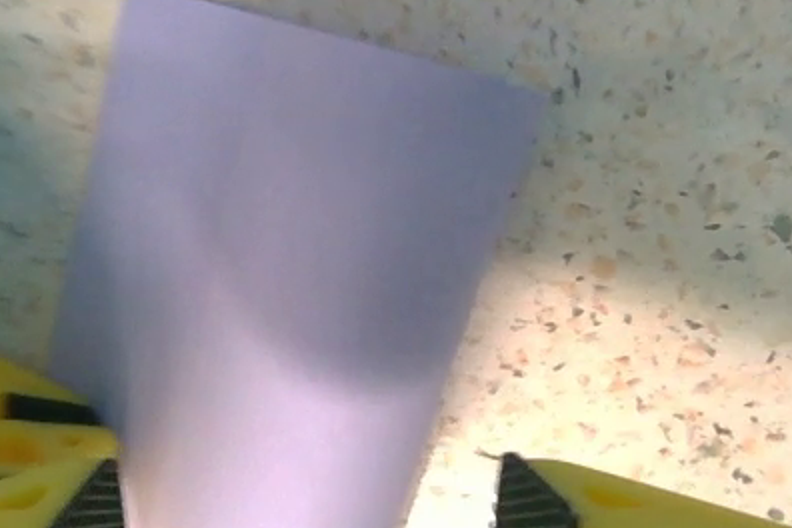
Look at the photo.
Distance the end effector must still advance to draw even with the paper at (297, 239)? 6.5 cm
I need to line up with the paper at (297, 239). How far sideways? 0.2 cm left
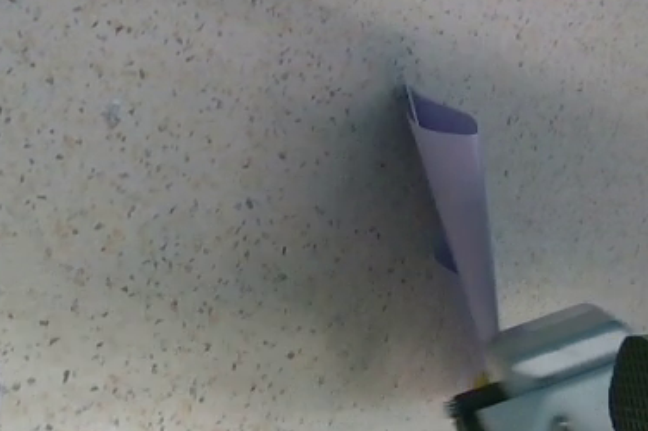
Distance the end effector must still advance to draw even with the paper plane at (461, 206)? 19.7 cm
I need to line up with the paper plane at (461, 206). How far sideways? 7.5 cm right
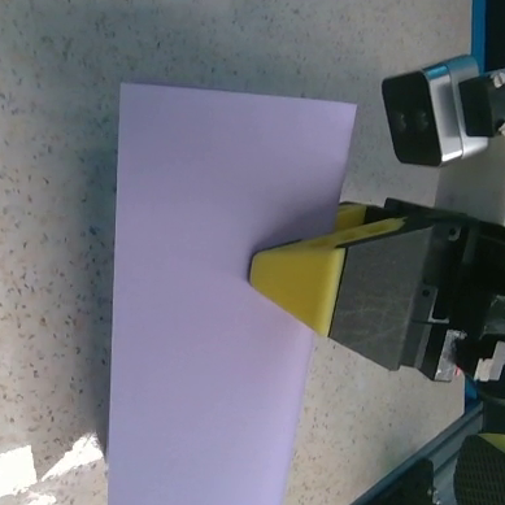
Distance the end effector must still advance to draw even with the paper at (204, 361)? 10.9 cm
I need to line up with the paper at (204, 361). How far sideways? 0.6 cm left
